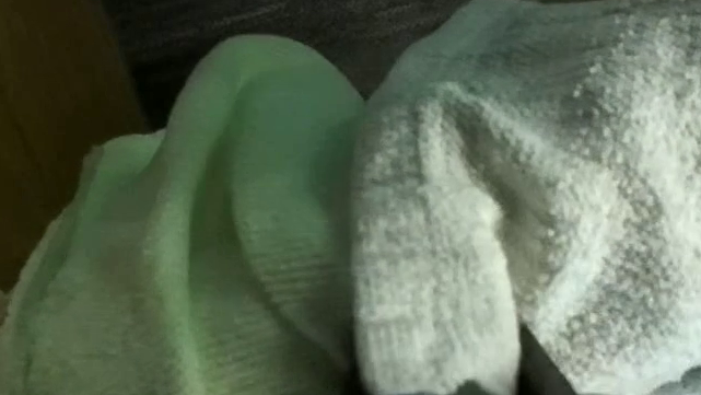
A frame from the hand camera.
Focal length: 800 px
Report the depth value at the white cloth located at [441, 310].
1) 15.8 cm
2) 4.8 cm
3) 28.6 cm
4) 8.7 cm
1
What's the depth to the point at [105, 33]?
1) 210.9 cm
2) 47.6 cm
3) 100.2 cm
2
What's the camera depth reading for the point at [228, 18]?
1) 57.4 cm
2) 117.5 cm
3) 28.0 cm
4) 240.6 cm
2
What distance separates the white cloth located at [441, 310] from the point at [105, 33]?
1) 72.4 cm
2) 37.7 cm
2
Estimate the distance between the camera and the point at [529, 49].
1) 9.9 cm
2) 19.4 cm
2
